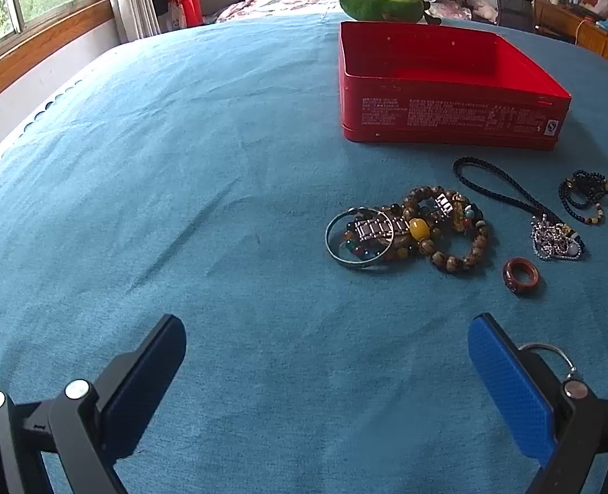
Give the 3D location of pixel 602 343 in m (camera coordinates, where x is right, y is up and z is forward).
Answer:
(0.211, -0.074, 0.169)

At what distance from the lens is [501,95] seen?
0.867 feet

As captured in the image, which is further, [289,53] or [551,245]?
[289,53]

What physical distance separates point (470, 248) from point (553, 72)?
521 mm

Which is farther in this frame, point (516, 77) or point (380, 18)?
point (380, 18)

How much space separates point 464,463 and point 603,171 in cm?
35.8

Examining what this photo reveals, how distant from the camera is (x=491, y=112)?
281 millimetres

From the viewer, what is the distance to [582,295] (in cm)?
19.4

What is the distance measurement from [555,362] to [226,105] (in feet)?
1.40

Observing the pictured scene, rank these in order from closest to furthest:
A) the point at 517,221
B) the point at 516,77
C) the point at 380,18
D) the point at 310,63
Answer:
1. the point at 517,221
2. the point at 516,77
3. the point at 310,63
4. the point at 380,18

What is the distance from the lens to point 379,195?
0.896ft

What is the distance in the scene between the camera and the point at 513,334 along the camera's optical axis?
0.19 metres

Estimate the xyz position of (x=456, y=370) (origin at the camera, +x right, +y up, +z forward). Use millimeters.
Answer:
(89, -75, 180)

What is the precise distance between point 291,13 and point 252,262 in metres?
2.18

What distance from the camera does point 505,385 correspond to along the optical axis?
0.256 ft

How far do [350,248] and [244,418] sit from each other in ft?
0.45

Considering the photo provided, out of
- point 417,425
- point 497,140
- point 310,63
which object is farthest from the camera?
point 310,63

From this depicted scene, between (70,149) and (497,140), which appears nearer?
(497,140)

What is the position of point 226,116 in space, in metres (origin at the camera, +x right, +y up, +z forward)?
(-0.092, 0.151, 0.375)

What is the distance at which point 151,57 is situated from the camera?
597 millimetres

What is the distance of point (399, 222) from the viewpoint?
24.8 cm

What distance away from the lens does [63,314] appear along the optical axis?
0.22m

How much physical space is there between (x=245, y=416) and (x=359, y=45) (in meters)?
0.49
